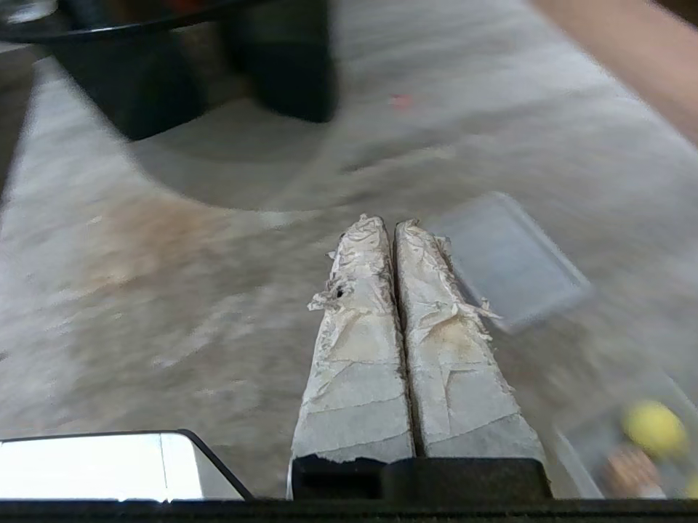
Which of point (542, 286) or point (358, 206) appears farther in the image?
point (358, 206)

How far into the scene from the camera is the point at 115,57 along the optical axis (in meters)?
1.052

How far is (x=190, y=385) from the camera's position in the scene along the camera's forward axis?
79.4 cm

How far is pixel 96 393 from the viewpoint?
806 millimetres

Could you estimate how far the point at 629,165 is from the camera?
3.234 feet

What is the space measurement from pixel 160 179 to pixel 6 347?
1.578 feet

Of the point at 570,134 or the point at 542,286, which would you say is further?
the point at 570,134

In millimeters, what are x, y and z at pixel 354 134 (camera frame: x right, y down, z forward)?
(11, -314, 1150)

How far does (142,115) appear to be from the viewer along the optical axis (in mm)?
1186

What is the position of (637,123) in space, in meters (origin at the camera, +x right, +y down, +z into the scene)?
(0.663, -0.317, 1.066)

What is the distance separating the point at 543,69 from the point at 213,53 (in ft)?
3.239

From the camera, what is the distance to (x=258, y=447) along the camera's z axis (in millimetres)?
721

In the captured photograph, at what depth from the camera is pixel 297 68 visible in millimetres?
1064

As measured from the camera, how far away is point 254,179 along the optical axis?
3.581 feet

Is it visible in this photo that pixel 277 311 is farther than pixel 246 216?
No

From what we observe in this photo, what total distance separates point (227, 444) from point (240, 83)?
101.9 centimetres

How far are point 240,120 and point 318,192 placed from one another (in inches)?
14.60

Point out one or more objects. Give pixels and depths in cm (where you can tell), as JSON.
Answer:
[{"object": "beige-pink die", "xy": [624, 468], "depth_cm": 59.6}, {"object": "clear box", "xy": [696, 436]}]
